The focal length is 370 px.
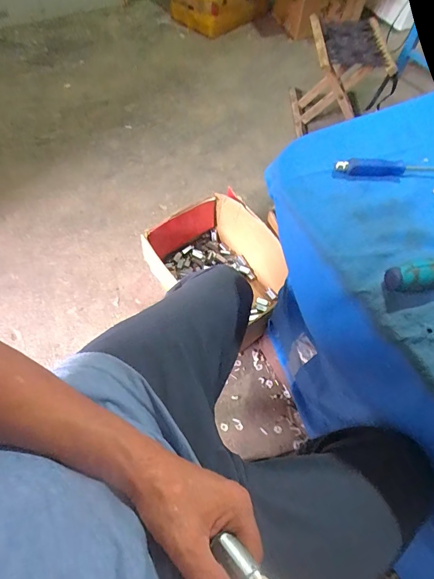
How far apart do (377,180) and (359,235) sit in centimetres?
10.1

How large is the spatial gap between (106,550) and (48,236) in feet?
3.658

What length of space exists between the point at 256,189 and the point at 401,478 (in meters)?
1.113

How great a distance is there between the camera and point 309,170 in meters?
0.487

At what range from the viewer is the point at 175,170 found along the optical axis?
1.313 meters

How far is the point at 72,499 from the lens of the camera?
25.7 cm

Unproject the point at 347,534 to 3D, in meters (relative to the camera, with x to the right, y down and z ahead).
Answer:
(0.140, 0.262, 0.392)

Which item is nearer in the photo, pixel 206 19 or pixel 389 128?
pixel 389 128

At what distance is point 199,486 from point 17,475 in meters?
0.131

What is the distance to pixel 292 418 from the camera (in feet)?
3.096

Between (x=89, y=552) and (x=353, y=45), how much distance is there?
1660mm

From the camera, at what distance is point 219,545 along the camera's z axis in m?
0.267

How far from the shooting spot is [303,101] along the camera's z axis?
5.016 feet

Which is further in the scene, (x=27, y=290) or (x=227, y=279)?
(x=27, y=290)

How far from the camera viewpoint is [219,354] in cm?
51.1

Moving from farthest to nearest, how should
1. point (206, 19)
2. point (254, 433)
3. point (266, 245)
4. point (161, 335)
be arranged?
point (206, 19) → point (266, 245) → point (254, 433) → point (161, 335)

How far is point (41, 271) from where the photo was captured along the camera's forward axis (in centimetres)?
110.7

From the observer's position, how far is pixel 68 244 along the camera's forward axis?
1.164 meters

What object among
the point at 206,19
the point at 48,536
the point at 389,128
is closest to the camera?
the point at 48,536

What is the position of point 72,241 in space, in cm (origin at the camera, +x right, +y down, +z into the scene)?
(-46.2, -15.2, 116.8)

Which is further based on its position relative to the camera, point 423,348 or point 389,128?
point 389,128

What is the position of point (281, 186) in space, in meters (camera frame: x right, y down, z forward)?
(0.086, -0.137, 0.486)

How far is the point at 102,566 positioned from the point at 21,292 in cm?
100.9
